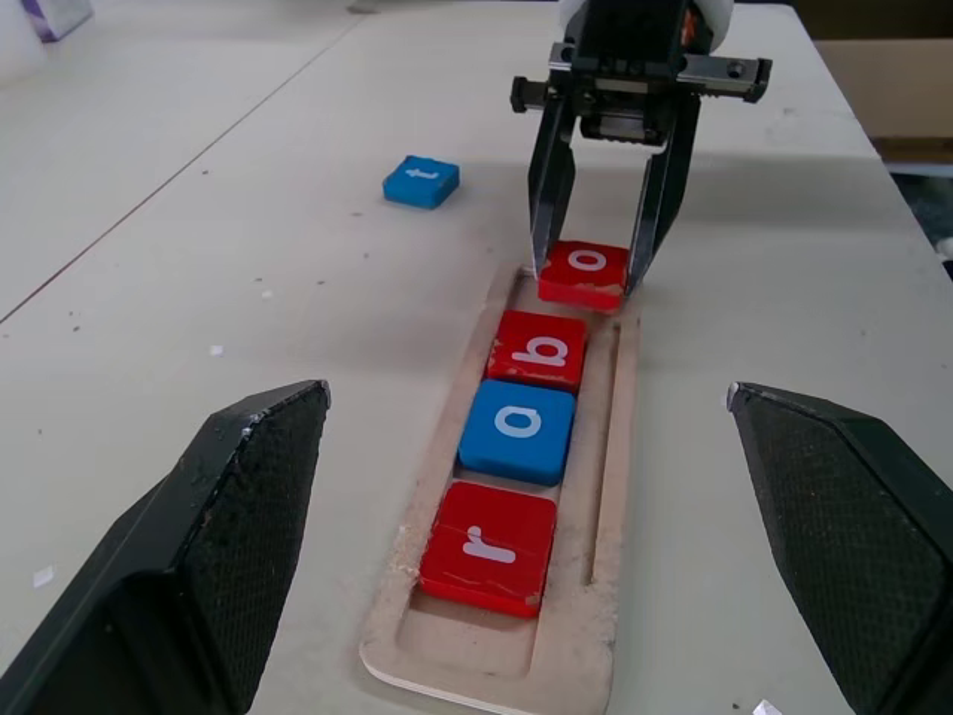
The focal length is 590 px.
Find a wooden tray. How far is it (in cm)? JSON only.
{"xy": [492, 662], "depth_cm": 13.3}
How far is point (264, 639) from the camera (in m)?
0.075
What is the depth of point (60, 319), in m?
0.224
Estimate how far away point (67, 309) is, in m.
0.228
